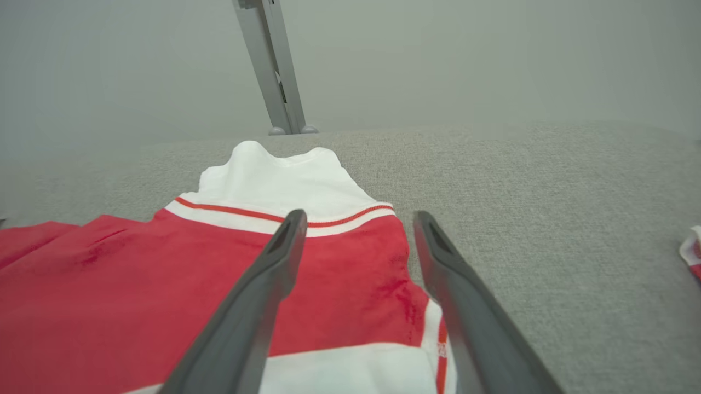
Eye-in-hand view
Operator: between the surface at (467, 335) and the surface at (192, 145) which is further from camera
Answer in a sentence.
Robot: It would be the surface at (192, 145).
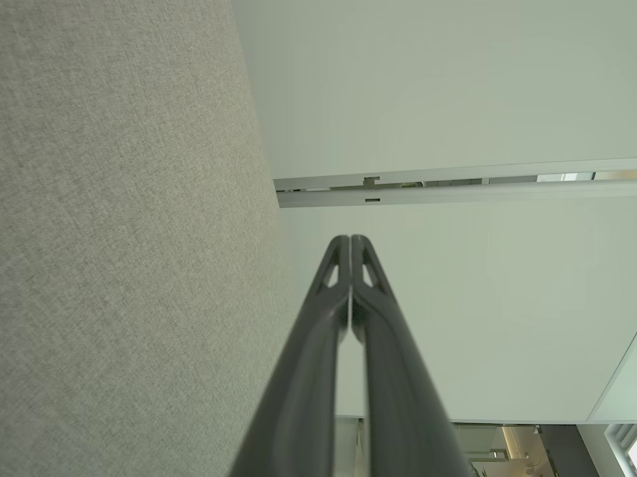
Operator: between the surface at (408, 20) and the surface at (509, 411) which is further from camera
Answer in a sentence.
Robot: It would be the surface at (509, 411).
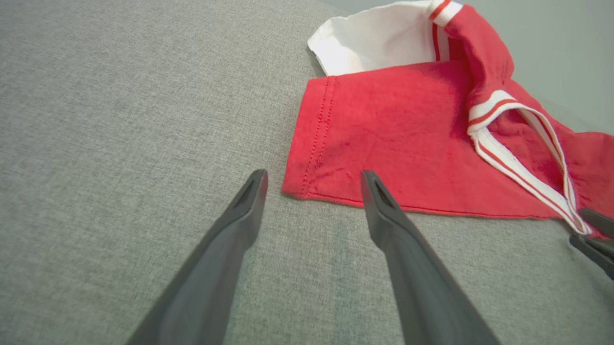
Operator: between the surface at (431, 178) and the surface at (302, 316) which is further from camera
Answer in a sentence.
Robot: It would be the surface at (431, 178).
